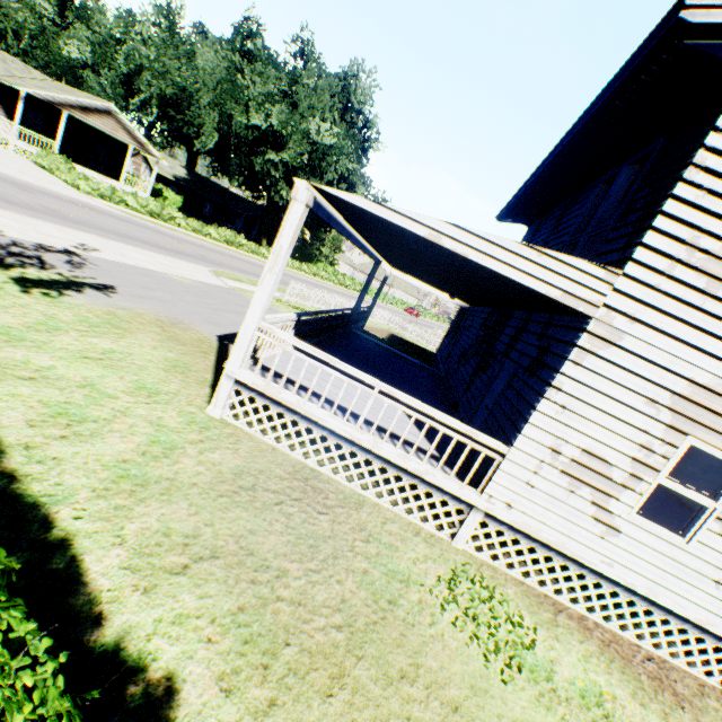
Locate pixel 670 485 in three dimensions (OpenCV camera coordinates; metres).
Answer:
(4.85, 1.95, 5.66)

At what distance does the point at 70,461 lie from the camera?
4.40m

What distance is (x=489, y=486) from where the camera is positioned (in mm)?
6109

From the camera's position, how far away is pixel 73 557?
11.3ft

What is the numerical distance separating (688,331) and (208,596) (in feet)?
23.2

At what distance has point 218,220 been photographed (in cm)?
5328

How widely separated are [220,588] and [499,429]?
5.23 metres

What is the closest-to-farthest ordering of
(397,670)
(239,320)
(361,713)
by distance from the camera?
(361,713)
(397,670)
(239,320)

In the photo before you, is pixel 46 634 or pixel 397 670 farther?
pixel 397 670

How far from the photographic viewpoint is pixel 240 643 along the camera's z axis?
3.40 m

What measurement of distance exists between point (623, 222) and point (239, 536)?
299 inches

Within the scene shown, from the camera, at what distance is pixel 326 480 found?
21.3 ft

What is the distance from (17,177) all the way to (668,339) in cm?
2844

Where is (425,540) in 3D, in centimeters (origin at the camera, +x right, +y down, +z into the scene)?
(110, 306, 615)

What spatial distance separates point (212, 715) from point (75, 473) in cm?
303

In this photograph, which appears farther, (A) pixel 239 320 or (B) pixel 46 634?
(A) pixel 239 320

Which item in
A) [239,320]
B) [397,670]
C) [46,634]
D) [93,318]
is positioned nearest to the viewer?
[46,634]

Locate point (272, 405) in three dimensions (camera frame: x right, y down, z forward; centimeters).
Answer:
(-163, 82, 665)

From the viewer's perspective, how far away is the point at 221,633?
11.2 feet

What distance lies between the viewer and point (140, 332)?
8648 mm

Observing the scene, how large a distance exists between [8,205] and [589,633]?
21.2m

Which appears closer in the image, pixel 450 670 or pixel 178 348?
pixel 450 670

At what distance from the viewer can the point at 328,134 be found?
3759 cm
